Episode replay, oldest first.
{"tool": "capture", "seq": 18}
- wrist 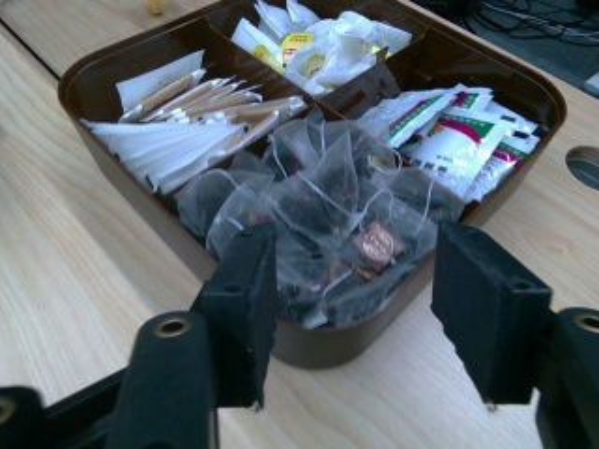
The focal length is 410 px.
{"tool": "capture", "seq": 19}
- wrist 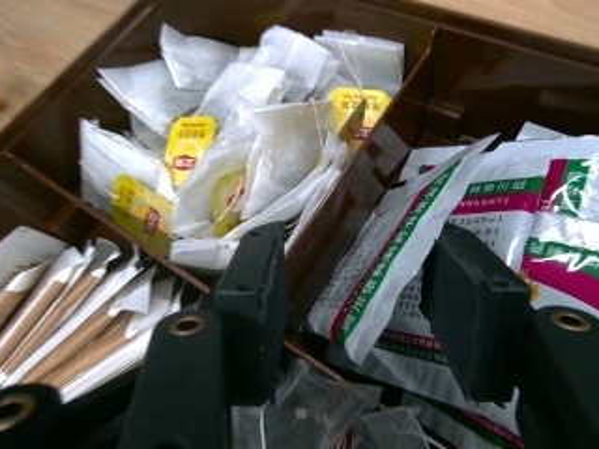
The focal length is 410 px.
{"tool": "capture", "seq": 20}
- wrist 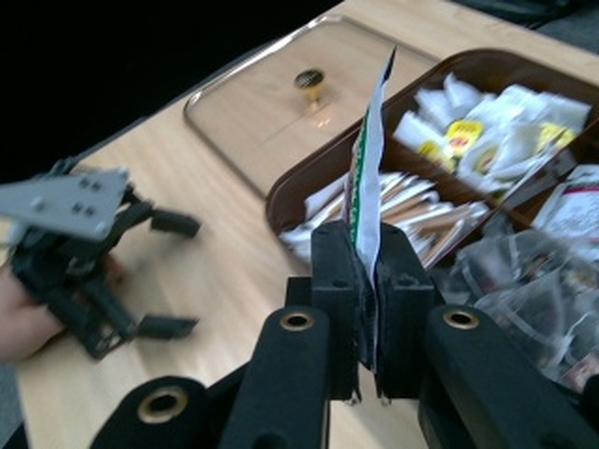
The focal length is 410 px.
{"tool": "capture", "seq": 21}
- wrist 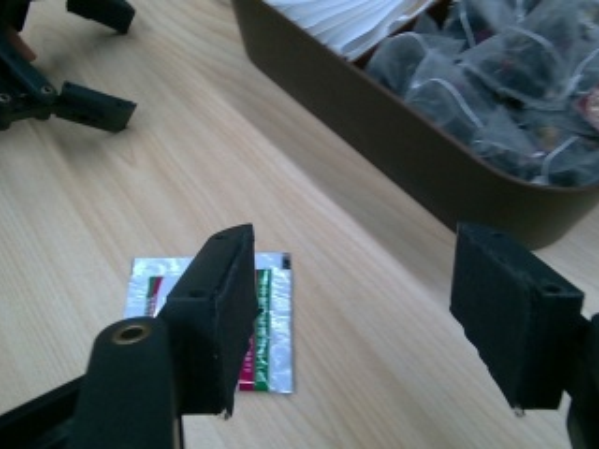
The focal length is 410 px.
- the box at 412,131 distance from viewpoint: 7 inches.
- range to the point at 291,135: 10 inches.
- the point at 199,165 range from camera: 10 inches.
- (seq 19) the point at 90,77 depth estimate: 7 inches.
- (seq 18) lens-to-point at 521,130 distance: 10 inches.
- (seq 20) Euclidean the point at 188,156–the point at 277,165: 4 inches.
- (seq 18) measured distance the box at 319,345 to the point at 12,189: 10 inches.
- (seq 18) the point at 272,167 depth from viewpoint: 10 inches.
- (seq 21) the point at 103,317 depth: 8 inches.
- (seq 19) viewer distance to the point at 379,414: 4 inches.
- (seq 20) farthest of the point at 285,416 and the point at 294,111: The point at 294,111.
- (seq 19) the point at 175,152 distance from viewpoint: 7 inches.
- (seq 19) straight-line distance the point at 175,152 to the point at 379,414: 5 inches.
